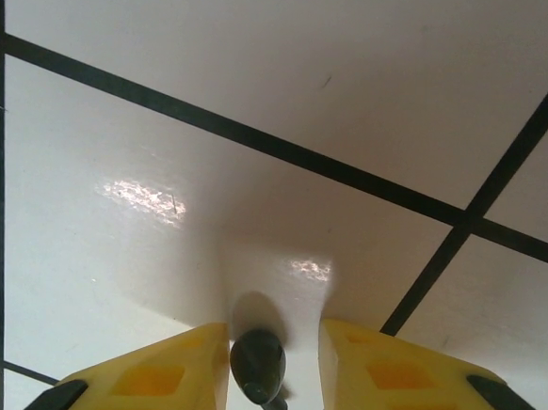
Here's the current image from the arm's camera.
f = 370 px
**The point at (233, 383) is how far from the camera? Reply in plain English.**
The estimated depth of the point at (233, 383) from the camera is 105mm.

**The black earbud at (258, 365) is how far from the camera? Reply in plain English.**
The estimated depth of the black earbud at (258, 365) from the camera is 85mm.

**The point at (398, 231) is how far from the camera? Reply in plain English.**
The estimated depth of the point at (398, 231) from the camera is 78mm.

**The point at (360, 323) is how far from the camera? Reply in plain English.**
The estimated depth of the point at (360, 323) from the camera is 90mm.

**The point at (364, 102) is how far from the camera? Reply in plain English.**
The estimated depth of the point at (364, 102) from the camera is 67mm.

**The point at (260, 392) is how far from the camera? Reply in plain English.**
The estimated depth of the point at (260, 392) from the camera is 83mm.

